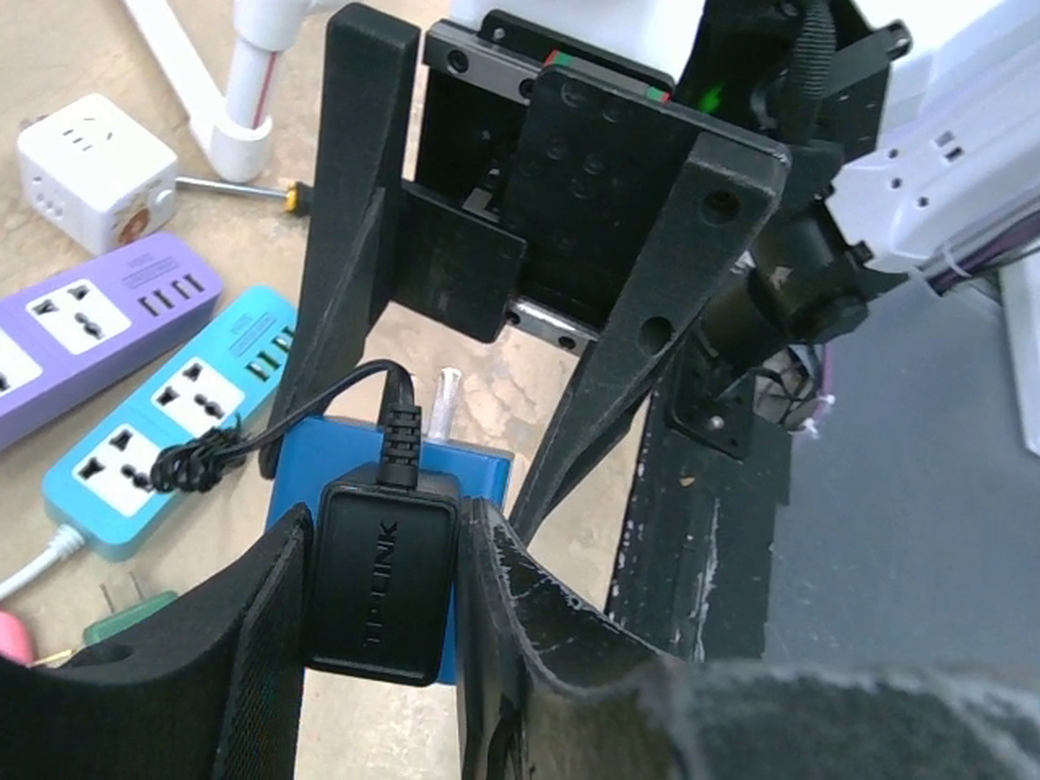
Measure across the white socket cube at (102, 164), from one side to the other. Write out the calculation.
Real size ≈ 7.0 cm
Edge pixels: (56, 224), (136, 122)
Size in pixels = √((136 - 56)² + (224 - 122)²) = 130 px
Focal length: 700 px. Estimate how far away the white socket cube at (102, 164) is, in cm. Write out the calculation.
Depth = focal length · real size / size in pixels = 700 · 7.0 / 130 = 37.7 cm
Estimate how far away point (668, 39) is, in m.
0.161
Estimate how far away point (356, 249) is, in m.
0.183
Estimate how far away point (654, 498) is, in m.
0.470
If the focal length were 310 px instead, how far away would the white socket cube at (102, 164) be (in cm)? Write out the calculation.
Depth = focal length · real size / size in pixels = 310 · 7.0 / 130 = 16.7 cm
